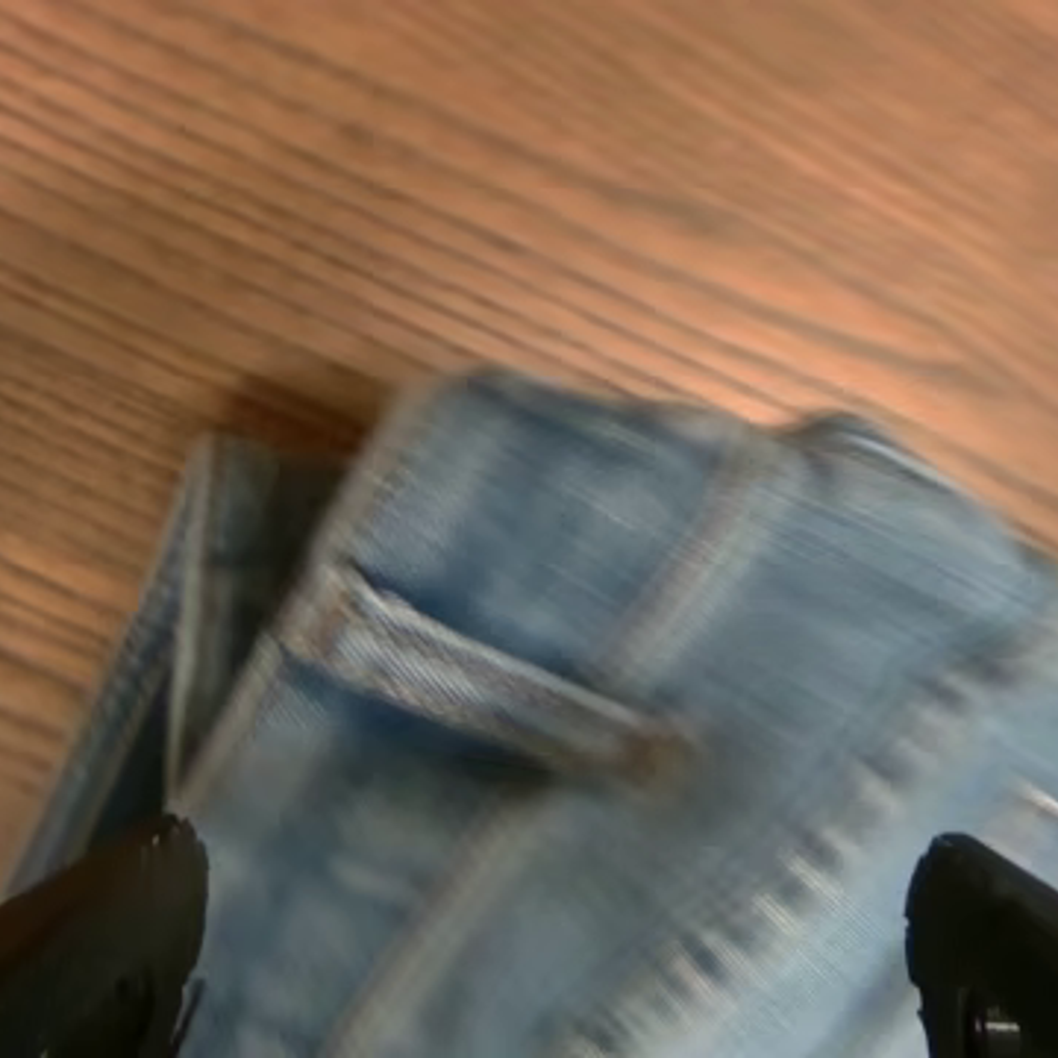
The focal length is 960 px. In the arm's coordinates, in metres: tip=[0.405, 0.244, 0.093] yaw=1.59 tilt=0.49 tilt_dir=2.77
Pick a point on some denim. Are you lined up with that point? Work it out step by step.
Denim: pixel (577, 686)
Spot straight below the gripper: (465, 703)
Error right in the image ~ 0.022 m
Error up in the image ~ 0.004 m
Image right, in the arm's axes = (cos(yaw), sin(yaw)) = (cos(1.59), sin(1.59)) = (-0.019, 1.000)
Image up, in the arm's axes = (-sin(yaw), cos(yaw)) = (-1.000, -0.019)
Move = error right * image right + error up * image up = 0.022 * (-0.019, 1.000) + 0.004 * (-1.000, -0.019) = (-0.004, 0.022) m
Target = tip + move = (0.405, 0.244) + (-0.004, 0.022) = (0.401, 0.266) m
Length of the move = sqrt((-0.004)**2 + 0.022**2) = 0.022 m
Lined up (within 0.02 m)? 0.022 >= 0.02, so no
